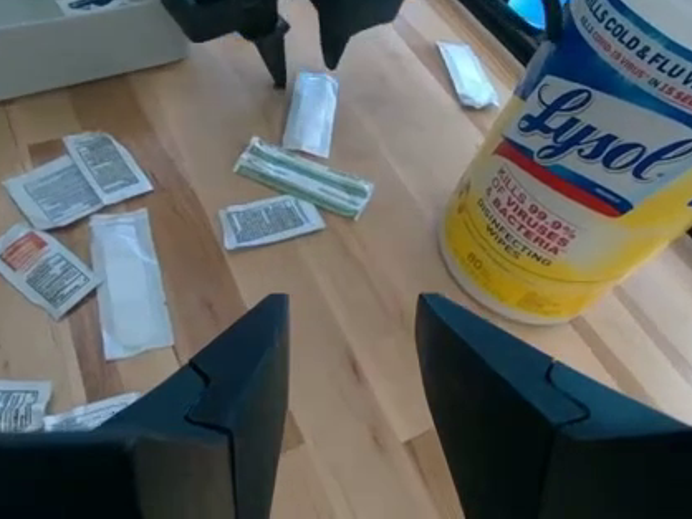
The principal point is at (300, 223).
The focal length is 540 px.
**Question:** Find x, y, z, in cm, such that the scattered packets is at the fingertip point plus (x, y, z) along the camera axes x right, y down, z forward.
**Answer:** (-15.9, -3.5, 20.6)

